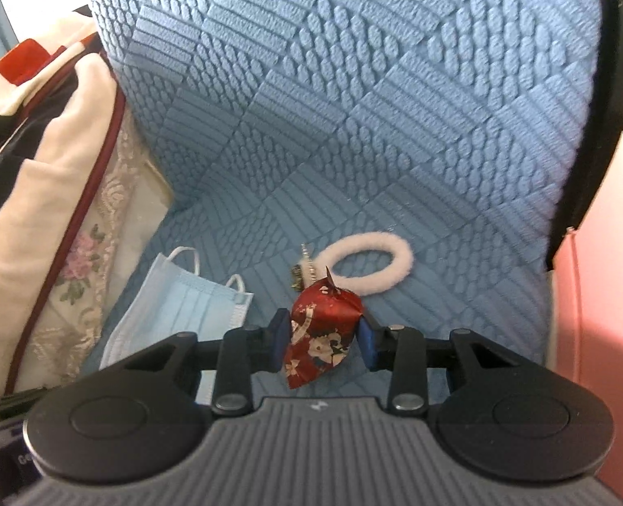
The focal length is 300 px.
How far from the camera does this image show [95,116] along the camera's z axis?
203 mm

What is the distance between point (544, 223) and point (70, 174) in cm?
37.5

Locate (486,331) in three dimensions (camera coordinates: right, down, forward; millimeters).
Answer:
(110, 51, 164)

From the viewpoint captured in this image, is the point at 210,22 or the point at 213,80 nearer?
the point at 210,22

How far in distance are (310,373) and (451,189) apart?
15.2cm

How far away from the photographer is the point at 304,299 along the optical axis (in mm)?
144

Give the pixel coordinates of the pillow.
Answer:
(52, 195)

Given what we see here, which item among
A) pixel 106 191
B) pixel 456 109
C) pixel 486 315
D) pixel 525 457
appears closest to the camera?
pixel 525 457

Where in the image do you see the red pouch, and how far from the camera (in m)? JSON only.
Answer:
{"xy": [321, 337], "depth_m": 0.137}

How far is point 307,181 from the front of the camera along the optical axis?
24.7 cm

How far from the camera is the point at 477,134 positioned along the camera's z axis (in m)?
0.150

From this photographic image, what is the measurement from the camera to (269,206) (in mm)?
269

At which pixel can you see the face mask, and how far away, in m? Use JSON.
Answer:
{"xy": [182, 301], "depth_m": 0.211}

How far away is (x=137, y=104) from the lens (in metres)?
0.218

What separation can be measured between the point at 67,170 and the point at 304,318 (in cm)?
23.5

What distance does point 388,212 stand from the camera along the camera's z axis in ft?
0.743

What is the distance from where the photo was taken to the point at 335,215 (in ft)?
0.801

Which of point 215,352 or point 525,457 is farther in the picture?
point 215,352

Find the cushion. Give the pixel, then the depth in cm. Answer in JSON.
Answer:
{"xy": [356, 114], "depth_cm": 18.0}

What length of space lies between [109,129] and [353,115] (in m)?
0.218

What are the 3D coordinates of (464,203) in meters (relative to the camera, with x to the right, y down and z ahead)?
(0.108, -0.035, 0.193)
